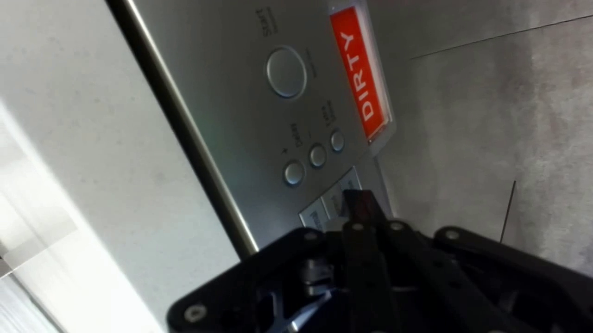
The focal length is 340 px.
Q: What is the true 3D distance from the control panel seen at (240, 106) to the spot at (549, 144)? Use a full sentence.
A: The Euclidean distance from the control panel seen at (240, 106) to the spot at (549, 144) measures 0.889 m.
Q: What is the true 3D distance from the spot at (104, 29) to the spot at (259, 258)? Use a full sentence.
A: The Euclidean distance from the spot at (104, 29) to the spot at (259, 258) measures 0.083 m.
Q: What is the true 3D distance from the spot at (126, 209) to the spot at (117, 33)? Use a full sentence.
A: The Euclidean distance from the spot at (126, 209) to the spot at (117, 33) measures 0.054 m.
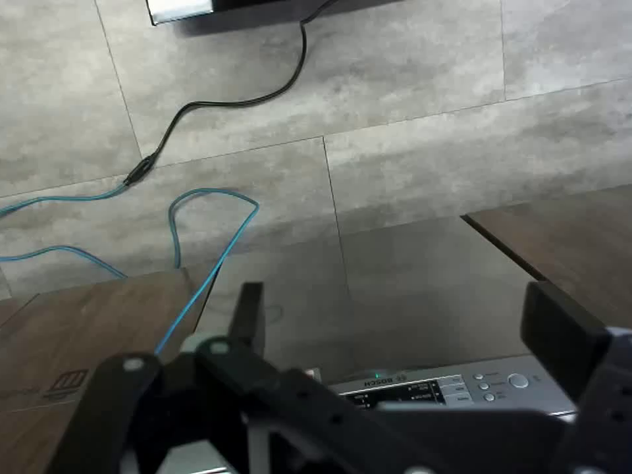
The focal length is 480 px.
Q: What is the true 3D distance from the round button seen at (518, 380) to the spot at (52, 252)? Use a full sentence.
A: The Euclidean distance from the round button seen at (518, 380) to the spot at (52, 252) measures 1.201 m.
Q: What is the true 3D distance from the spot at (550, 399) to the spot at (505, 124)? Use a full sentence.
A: The Euclidean distance from the spot at (550, 399) to the spot at (505, 124) measures 0.877 m.
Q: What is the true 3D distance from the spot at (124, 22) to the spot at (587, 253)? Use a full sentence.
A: The Euclidean distance from the spot at (124, 22) to the spot at (587, 253) measures 1.101 m.
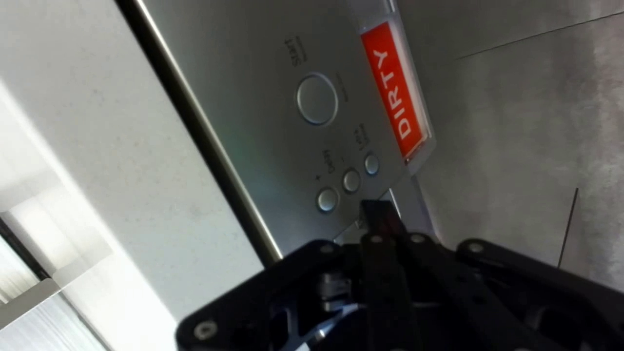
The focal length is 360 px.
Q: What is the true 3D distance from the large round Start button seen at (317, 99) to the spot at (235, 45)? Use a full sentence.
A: The Euclidean distance from the large round Start button seen at (317, 99) to the spot at (235, 45) measures 0.041 m.
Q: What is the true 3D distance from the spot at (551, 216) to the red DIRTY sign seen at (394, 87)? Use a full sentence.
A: The Euclidean distance from the spot at (551, 216) to the red DIRTY sign seen at (394, 87) measures 0.890 m.
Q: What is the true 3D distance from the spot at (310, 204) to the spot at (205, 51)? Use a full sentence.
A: The Euclidean distance from the spot at (310, 204) to the spot at (205, 51) measures 0.073 m.
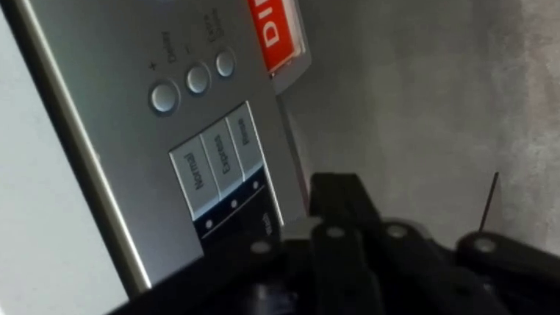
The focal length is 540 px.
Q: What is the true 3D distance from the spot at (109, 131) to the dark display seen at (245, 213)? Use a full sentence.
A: The Euclidean distance from the spot at (109, 131) to the dark display seen at (245, 213) measures 0.075 m.
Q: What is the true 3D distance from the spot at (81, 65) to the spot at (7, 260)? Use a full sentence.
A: The Euclidean distance from the spot at (81, 65) to the spot at (7, 260) measures 0.060 m.
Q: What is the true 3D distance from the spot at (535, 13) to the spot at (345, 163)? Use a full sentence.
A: The Euclidean distance from the spot at (535, 13) to the spot at (345, 163) measures 0.418 m.
